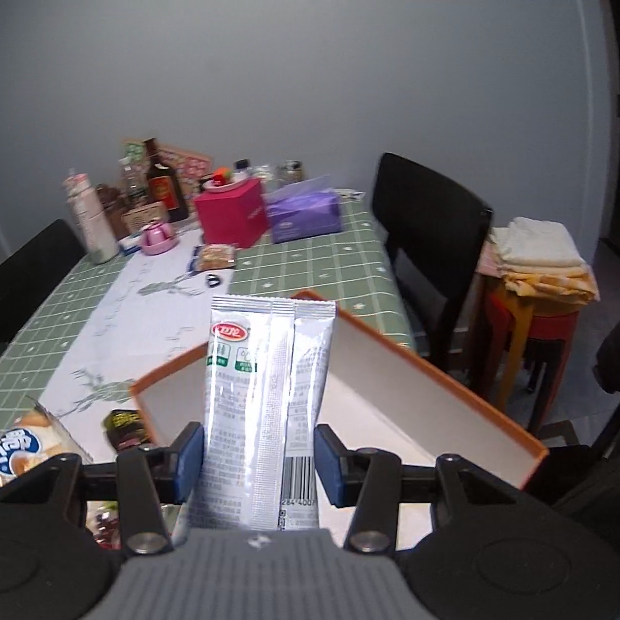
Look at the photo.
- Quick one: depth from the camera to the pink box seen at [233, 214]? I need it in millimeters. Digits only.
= 743
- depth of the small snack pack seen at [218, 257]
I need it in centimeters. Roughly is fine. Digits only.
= 73
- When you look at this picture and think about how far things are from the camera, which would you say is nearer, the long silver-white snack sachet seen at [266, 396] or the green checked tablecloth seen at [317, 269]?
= long silver-white snack sachet
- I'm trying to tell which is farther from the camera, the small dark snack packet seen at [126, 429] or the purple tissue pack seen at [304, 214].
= purple tissue pack
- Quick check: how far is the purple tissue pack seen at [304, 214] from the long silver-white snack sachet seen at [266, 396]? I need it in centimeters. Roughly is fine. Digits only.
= 65
